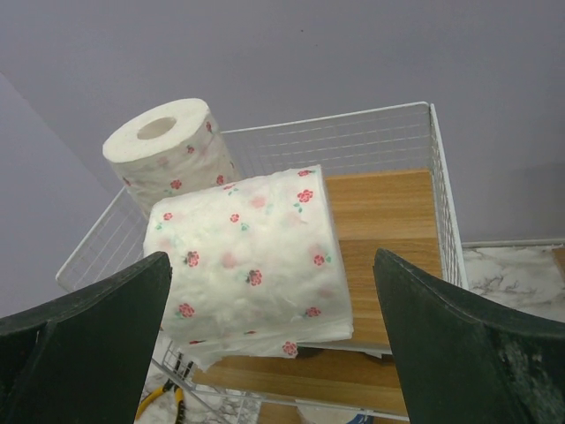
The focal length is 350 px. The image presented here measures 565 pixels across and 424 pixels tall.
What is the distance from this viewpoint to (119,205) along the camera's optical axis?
34.7 centimetres

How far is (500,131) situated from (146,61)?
1.993ft

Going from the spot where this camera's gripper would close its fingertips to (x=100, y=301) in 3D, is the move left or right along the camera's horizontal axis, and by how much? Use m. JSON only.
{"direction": "left", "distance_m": 0.044}

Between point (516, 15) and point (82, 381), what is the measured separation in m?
0.593

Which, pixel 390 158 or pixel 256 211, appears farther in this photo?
pixel 390 158

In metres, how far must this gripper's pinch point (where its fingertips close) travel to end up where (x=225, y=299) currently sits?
0.067

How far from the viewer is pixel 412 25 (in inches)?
18.95

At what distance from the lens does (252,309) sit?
0.203m

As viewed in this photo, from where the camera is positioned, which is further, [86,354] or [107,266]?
[107,266]

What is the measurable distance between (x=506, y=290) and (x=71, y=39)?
909 mm

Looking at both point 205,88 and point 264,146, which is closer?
point 264,146

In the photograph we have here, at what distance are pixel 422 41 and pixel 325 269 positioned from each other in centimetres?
44.7

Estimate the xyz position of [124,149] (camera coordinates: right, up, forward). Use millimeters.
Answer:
(-141, 56, 303)

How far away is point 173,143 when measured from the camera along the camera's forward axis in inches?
11.26

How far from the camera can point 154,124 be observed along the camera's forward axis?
0.335m

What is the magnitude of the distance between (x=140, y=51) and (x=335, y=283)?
0.572m

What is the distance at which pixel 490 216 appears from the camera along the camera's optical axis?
691 millimetres

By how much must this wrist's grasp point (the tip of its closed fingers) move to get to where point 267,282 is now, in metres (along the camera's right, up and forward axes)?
(-0.004, -0.019, 0.047)

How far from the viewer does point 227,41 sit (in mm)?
548

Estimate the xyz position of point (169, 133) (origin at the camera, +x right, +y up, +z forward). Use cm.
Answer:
(-10.0, 7.0, 30.1)

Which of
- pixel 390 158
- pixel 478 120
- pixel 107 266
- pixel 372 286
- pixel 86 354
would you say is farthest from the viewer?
pixel 478 120

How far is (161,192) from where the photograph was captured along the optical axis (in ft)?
0.997

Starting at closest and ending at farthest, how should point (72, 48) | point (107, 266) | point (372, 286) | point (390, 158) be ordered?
point (372, 286)
point (107, 266)
point (390, 158)
point (72, 48)

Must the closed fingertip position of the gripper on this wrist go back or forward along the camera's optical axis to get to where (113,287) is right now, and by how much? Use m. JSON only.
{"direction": "back", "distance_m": 0.047}

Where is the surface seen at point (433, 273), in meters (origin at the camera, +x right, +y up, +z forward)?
(0.113, -0.045, 0.263)

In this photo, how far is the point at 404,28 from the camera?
0.487 meters

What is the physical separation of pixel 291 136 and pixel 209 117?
0.300ft
